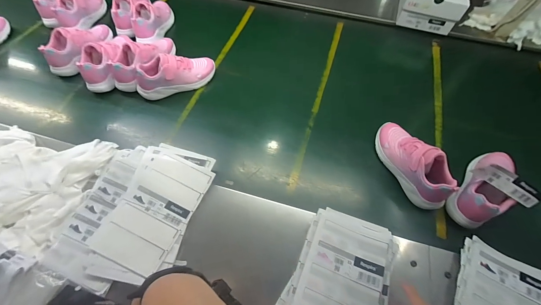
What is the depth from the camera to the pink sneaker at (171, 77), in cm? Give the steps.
Edges: (136, 84), (214, 62)
Real size across the view ≈ 23.6 cm
Size in pixels = sqrt((214 - 136)^2 + (84 - 62)^2) = 81 px
Focal length ≈ 240 px
Depth = focal length * real size / size in pixels = 240 * 23.6 / 81 = 69.9 cm
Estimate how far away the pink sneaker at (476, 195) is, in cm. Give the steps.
Edges: (480, 154), (480, 225)
Real size across the view ≈ 16.1 cm
Size in pixels = 225 - 154 = 71 px
Depth = focal length * real size / size in pixels = 240 * 16.1 / 71 = 54.4 cm
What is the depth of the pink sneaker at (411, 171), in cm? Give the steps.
Edges: (384, 122), (444, 204)
Real size across the view ≈ 24.2 cm
Size in pixels = sqrt((444 - 384)^2 + (204 - 122)^2) = 102 px
Depth = focal length * real size / size in pixels = 240 * 24.2 / 102 = 56.9 cm
